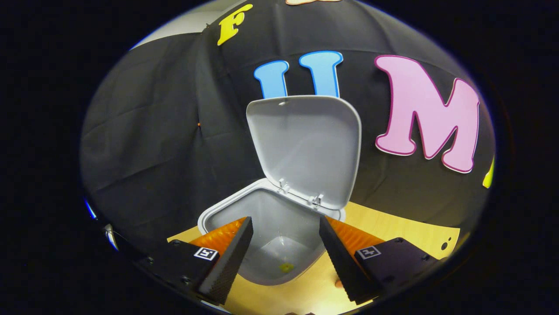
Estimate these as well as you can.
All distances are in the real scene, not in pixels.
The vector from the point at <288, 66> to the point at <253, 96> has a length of 23.6 cm.
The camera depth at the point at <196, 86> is 53.6 cm.
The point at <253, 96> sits 54.8 cm from the camera.
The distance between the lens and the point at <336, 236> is 9.7 cm.
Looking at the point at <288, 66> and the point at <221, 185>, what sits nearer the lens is the point at <288, 66>.
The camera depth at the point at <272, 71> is 41.4 cm.
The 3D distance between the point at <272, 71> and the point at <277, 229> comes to 64.8 cm.
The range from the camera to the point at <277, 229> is 44.2 cm.
